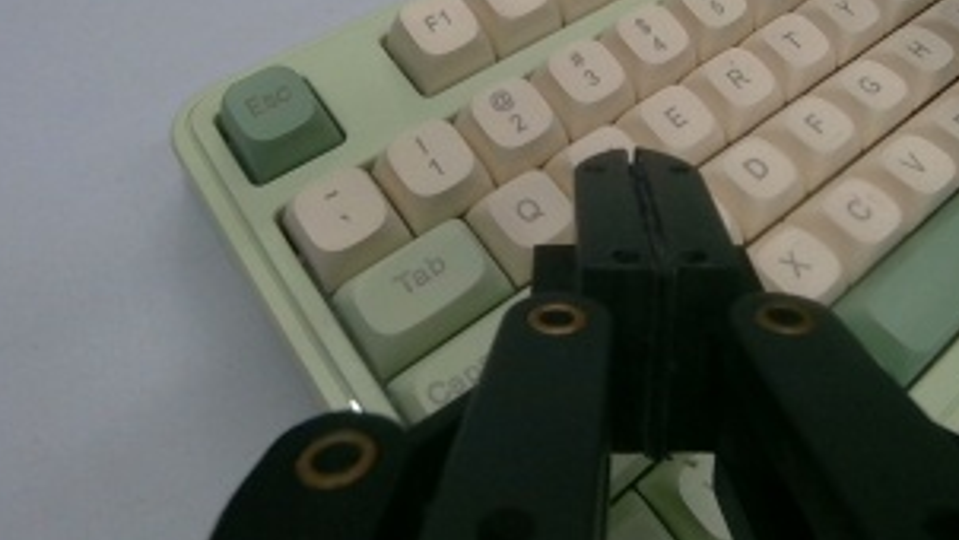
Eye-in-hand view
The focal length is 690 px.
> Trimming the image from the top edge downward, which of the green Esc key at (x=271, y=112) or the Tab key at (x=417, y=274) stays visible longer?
The Tab key.
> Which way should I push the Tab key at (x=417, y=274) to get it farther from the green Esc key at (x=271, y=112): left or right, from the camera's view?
Right.
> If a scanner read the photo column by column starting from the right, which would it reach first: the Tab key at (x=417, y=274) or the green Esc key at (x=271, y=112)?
The Tab key.
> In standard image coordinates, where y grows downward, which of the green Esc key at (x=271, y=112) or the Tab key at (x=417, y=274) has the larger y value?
The Tab key.
